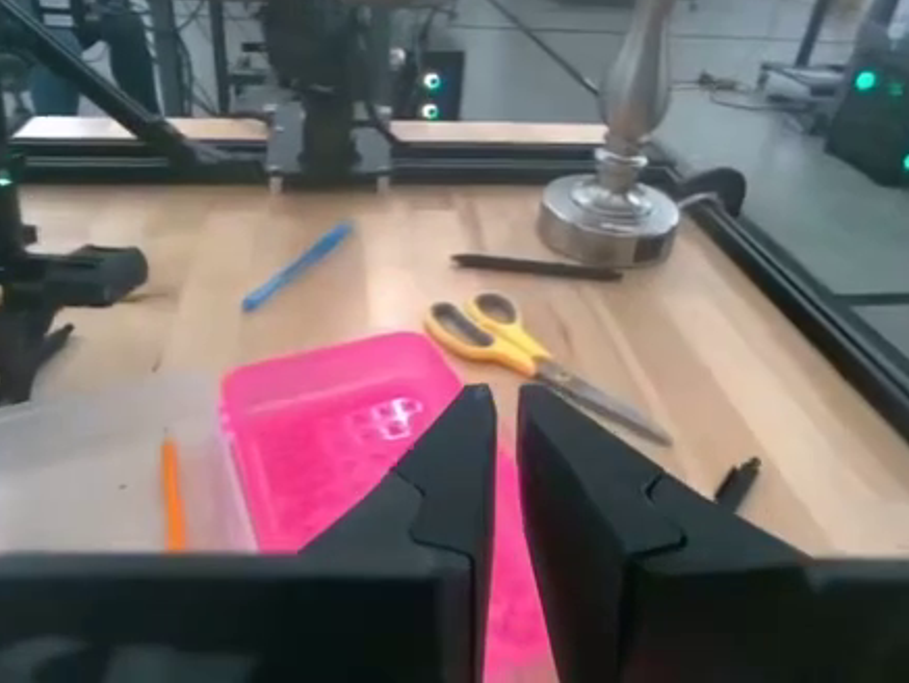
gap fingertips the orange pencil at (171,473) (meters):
0.305
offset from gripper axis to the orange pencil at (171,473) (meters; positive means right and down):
-0.158, 0.155
